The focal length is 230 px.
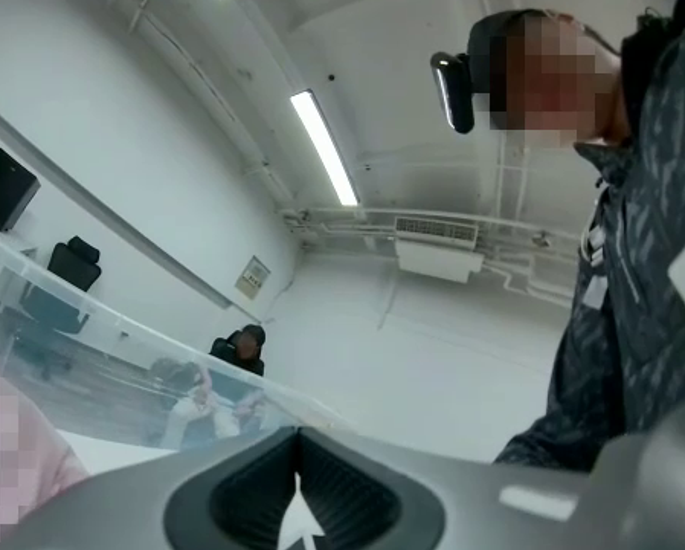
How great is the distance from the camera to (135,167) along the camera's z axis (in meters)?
1.685

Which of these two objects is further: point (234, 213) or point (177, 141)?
point (234, 213)

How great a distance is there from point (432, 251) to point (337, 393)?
1956mm

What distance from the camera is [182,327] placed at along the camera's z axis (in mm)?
2404

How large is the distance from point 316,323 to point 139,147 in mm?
3042

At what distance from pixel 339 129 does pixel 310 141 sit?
0.388m

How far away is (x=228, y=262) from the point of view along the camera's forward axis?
9.221 ft

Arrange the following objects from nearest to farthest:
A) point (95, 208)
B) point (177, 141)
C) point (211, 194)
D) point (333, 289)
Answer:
point (95, 208) → point (177, 141) → point (211, 194) → point (333, 289)

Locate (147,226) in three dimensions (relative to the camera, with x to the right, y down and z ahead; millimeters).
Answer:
(-2003, -589, 1891)

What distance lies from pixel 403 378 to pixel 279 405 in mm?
2433

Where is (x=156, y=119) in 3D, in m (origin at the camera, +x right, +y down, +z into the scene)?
(-1.836, -1.755, 1.757)

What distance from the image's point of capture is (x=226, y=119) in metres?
2.287

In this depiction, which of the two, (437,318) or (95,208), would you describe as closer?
(95,208)

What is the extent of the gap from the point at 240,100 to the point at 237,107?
0.108m

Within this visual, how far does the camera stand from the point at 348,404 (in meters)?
2.443

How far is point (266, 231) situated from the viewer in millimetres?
3298

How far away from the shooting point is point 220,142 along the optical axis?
8.090ft

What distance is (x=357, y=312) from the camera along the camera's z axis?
3.120 meters

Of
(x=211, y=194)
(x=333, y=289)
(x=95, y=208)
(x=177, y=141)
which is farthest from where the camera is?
(x=333, y=289)

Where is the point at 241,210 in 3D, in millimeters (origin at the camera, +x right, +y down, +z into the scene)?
(-1316, -911, 2891)

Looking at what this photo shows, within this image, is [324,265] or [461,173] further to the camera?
[324,265]

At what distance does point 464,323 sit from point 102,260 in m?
4.035

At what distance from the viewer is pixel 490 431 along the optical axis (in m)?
1.898
